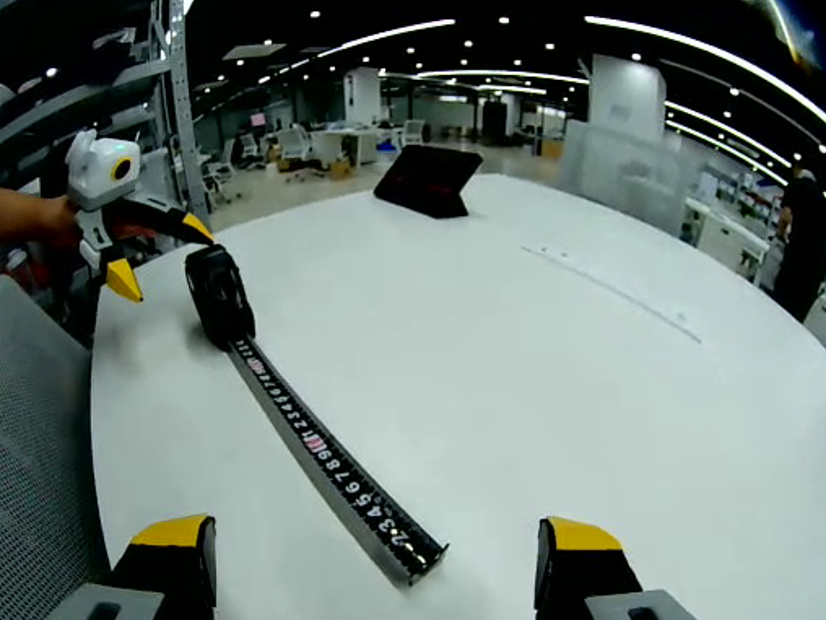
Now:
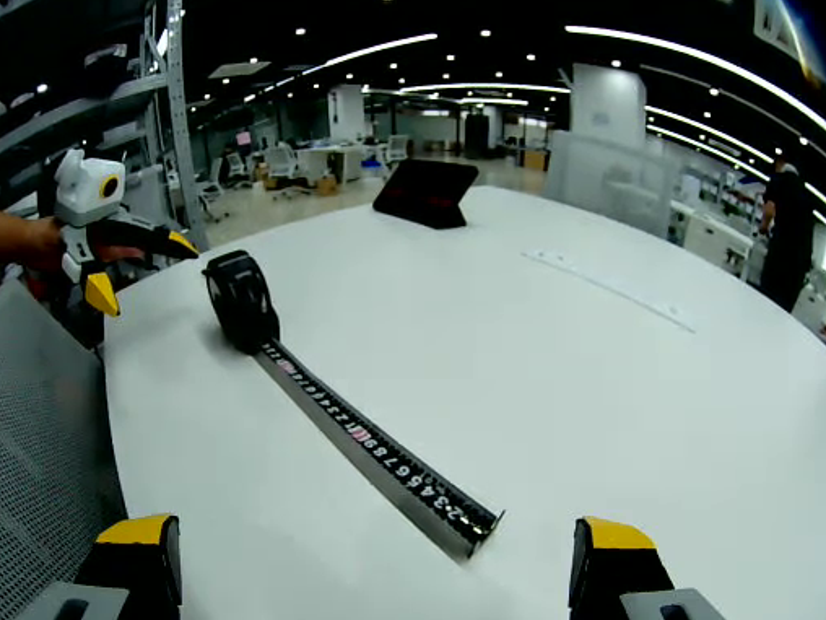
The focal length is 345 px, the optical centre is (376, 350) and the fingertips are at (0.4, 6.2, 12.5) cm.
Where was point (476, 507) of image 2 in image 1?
[422, 534]
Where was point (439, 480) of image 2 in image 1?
[388, 501]
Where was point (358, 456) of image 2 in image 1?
[311, 468]
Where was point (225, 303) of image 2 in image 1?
[200, 299]
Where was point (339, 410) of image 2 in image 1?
[299, 416]
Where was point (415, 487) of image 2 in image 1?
[363, 506]
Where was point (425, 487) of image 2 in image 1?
[373, 507]
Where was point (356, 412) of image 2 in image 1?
[315, 419]
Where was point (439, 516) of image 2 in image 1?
[382, 541]
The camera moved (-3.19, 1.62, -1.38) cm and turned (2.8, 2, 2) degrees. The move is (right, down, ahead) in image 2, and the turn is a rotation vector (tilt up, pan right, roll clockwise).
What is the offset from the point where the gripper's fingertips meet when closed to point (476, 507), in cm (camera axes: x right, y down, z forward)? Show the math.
Match in image 1: (422, 534)
Lens distortion: too large to triangulate
Estimated depth ≈ 16.5 cm
Right of the camera ≈ 5.3 cm
Down from the camera ≈ 8.4 cm
From the fingertips = (right, down, depth) − fingertips = (5.3, 8.4, 16.5) − (0.4, 6.2, 12.5) = (4.9, 2.2, 4.0) cm
Between the fingers? no
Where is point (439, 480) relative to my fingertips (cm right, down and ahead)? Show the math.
Match in image 1: (388, 501)
Lens distortion: small
Without the rotation = (388, 501) rotated by (-2.8, -2, -2) degrees = (382, 521)
Shift in x = 382 − 439 = -57 px
Pixels from centre = 382 − 376 = 6 px
Depth = (focal length × move right − pixels from centre × move ahead) / shift = (345 × (-3.19) − 6 × (-1.38)) / (-57) = (-1100.55 − (-8.28)) / (-57) = -1092.27 / (-57) = 19.2 cm
Right of the camera ≈ 3.7 cm
Down from the camera ≈ 7.7 cm
From the fingertips = (right, down, depth) − fingertips = (3.7, 7.7, 19.2) − (0.4, 6.2, 12.5) = (3.3, 1.5, 6.7) cm
Between the fingers? no
